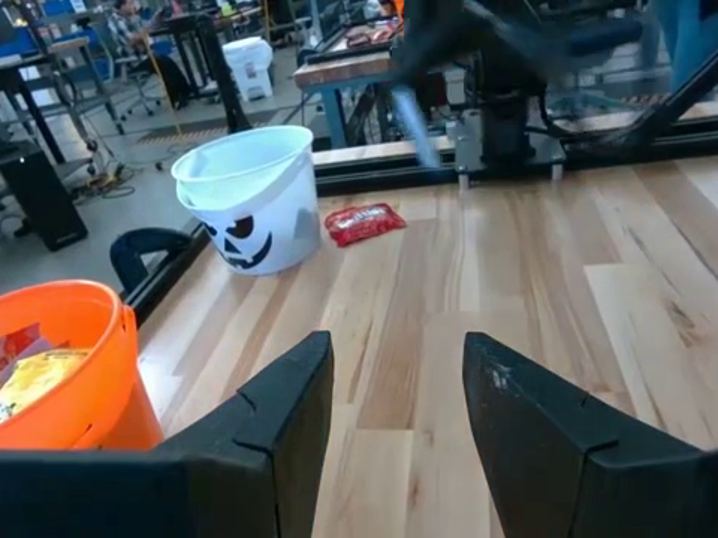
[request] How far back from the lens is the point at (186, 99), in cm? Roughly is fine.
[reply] 544 cm.
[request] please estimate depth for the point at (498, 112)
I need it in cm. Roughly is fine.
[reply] 56 cm.
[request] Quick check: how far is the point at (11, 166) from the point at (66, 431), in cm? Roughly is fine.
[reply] 323 cm.
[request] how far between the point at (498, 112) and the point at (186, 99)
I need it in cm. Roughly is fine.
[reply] 559 cm.
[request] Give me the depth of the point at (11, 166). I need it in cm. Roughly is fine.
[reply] 278 cm.
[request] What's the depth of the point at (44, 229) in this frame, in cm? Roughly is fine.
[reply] 297 cm.
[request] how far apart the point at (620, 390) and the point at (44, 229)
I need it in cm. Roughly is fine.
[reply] 342 cm.
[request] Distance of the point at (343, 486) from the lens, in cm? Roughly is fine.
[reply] 28 cm.
